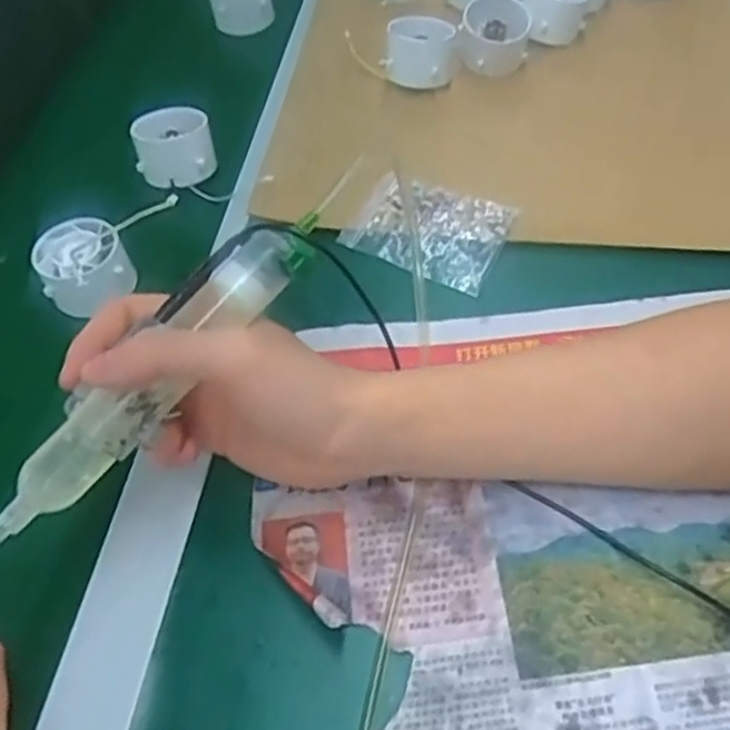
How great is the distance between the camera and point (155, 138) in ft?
1.766

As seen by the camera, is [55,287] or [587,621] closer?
[587,621]

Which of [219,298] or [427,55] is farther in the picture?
[427,55]

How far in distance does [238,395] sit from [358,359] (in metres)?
0.114

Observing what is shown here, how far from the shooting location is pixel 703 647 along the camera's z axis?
34.7 cm

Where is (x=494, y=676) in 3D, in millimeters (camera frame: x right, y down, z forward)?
(56, 133, 346)

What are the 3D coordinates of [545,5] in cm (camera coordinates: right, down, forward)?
(13.7, -27.3, 58.2)

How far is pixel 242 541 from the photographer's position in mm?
392

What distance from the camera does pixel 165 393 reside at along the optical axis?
0.342 m

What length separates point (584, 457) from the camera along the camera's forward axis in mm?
365

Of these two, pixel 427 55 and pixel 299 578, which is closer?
pixel 299 578

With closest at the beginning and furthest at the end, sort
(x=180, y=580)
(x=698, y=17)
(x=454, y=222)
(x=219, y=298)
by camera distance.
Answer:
(x=219, y=298)
(x=180, y=580)
(x=454, y=222)
(x=698, y=17)

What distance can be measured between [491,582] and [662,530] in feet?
0.289

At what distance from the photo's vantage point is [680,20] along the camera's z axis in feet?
2.195

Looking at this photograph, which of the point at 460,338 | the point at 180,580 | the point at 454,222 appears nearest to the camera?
the point at 180,580

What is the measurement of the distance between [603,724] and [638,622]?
0.155ft

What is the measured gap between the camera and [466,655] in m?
0.352

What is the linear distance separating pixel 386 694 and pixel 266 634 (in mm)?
59

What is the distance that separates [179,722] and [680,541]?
0.780 feet

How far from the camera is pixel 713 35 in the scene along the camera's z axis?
68.8cm

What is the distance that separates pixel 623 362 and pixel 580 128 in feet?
1.363

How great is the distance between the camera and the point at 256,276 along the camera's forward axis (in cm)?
35.0

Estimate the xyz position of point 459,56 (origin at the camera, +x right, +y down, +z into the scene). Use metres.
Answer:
(0.069, -0.227, 0.570)
